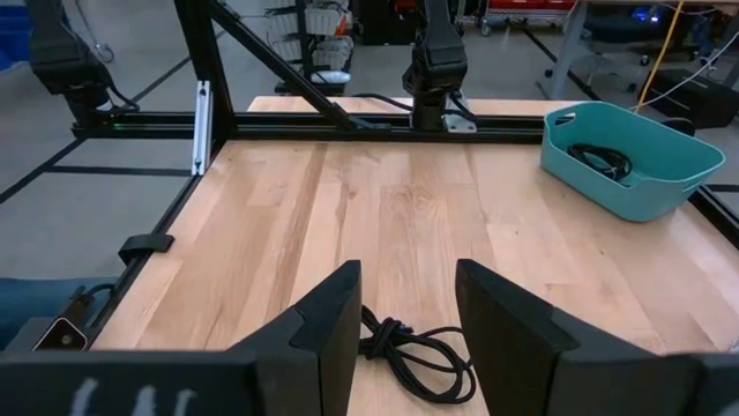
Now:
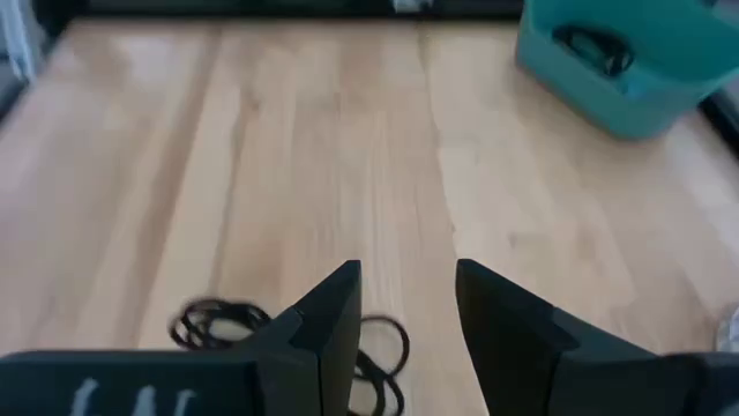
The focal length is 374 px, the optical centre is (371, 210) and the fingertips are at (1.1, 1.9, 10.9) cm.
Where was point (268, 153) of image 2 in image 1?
[363, 224]
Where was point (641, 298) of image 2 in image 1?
[657, 334]
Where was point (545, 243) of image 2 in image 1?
[574, 291]
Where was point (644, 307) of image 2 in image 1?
[660, 340]
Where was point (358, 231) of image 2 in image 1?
[432, 279]
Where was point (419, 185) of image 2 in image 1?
[474, 249]
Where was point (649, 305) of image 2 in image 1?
[664, 339]
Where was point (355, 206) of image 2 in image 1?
[428, 262]
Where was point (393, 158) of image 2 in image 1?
[453, 231]
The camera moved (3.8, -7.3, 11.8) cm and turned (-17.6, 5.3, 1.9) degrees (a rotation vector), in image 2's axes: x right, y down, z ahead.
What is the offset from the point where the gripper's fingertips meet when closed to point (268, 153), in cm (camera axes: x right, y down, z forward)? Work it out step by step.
Match in image 1: (363, 224)
Lens distortion: small
Corrected for the turn = (363, 224) rotated by (17.6, -5.3, -1.9) degrees = (326, 107)
Parallax in x = 326 - 268 = 58 px
Pixels from centre = 326 - 371 = -45 px
Depth = (focal length × move right - pixels from centre × move ahead) / parallax = (374 × 3.8 - (-45) × 11.8) / 58 = (1421.2 - (-531)) / 58 = 1952.2 / 58 = 33.7 cm
Right of the camera = (x - centre x) × depth / focal length = (268 - 371) × 33.7 / 374 = -9.3 cm
Down from the camera = (y - centre y) × depth / focal length = (153 - 210) × 33.7 / 374 = -5.1 cm
From the fingertips = (right, down, depth) - fingertips = (-9.3, -5.1, 33.7) - (1.1, 1.9, 10.9) = (-10.4, -7.0, 22.8) cm
Between the fingers? no
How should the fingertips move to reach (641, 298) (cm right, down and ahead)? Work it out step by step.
Match in image 1: (657, 334)
Lens distortion: small
Corrected for the turn = (657, 334) rotated by (17.6, -5.3, -1.9) degrees = (596, 203)
Parallax in y = 203 - 298 = -95 px
Pixels from centre = 203 - 210 = -7 px
Depth = (focal length × move down - pixels from centre × move ahead) / parallax = (374 × (-7.3) - (-7) × 11.8) / (-95) = (-2730.2 - (-82.6)) / (-95) = -2647.6 / (-95) = 27.9 cm
Right of the camera ≈ 20.4 cm
Down from the camera ≈ 6.7 cm
From the fingertips = (right, down, depth) - fingertips = (20.4, 6.7, 27.9) - (1.1, 1.9, 10.9) = (19.3, 4.8, 17.0) cm
Between the fingers? no
